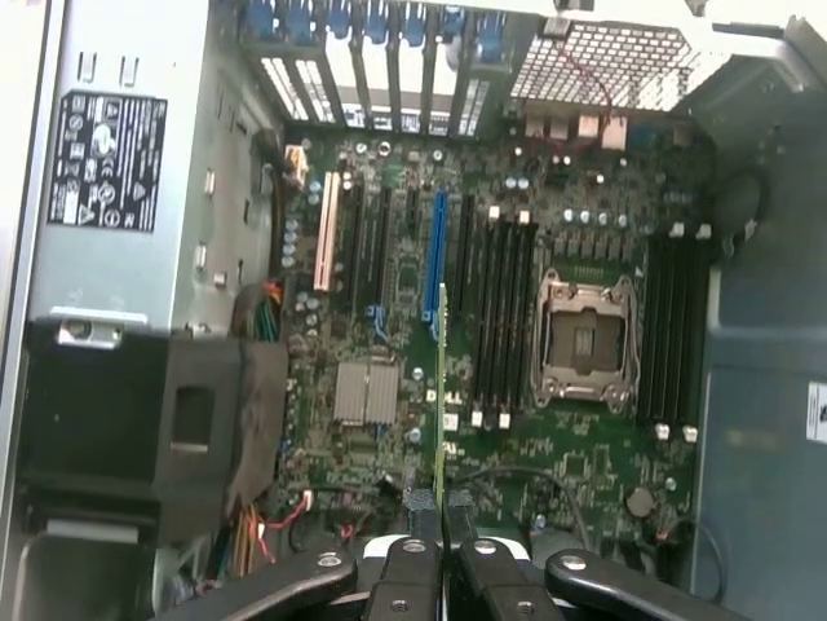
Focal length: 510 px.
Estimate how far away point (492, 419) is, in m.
0.366
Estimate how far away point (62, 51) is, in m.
0.237
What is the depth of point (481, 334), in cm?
37.7
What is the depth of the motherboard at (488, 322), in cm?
37.6
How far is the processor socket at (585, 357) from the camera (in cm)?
37.8
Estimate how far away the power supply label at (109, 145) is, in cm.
24.0
